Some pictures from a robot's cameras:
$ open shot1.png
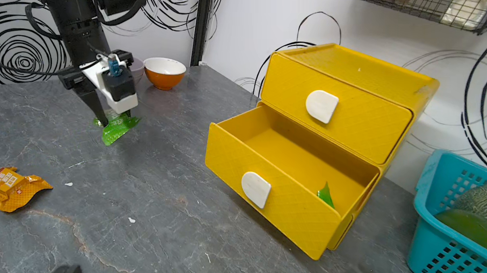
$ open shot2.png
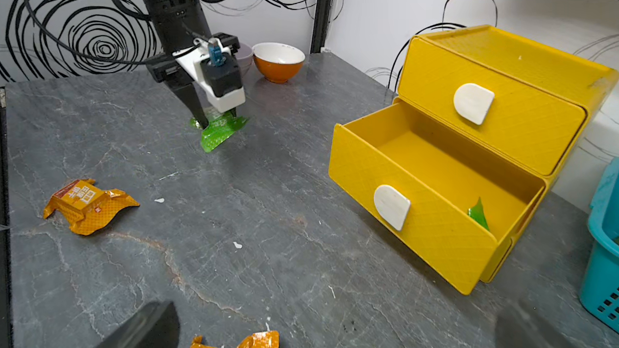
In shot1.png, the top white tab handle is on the right.
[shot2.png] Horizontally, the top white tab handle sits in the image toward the right.
